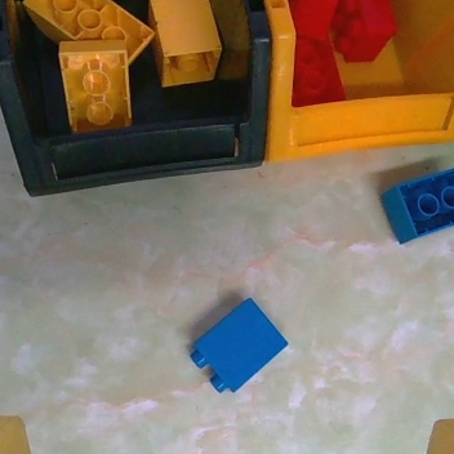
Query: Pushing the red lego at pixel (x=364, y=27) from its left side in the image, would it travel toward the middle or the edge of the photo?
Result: the edge
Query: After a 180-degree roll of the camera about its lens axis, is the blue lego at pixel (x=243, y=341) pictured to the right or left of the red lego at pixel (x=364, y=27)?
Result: right
